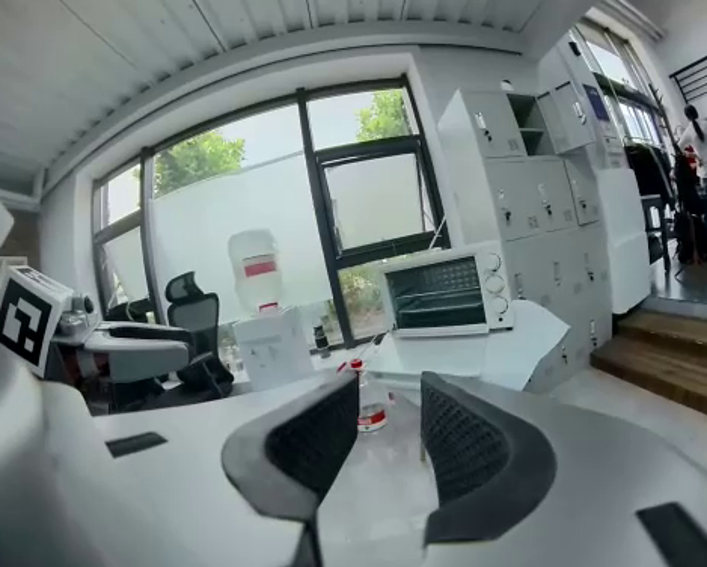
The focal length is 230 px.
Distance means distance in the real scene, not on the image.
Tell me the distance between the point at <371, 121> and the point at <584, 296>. I'd say 207.7 cm.
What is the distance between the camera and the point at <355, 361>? It's roughly 120.8 cm from the lens.
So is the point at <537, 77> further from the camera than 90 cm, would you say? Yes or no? yes
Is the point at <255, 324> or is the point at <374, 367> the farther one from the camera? The more distant is the point at <255, 324>.
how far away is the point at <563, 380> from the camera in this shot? Close to 104.9 cm.
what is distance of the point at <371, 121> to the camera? About 166.2 cm.
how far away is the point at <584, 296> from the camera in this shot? The point at <584, 296> sits about 98.9 cm away.
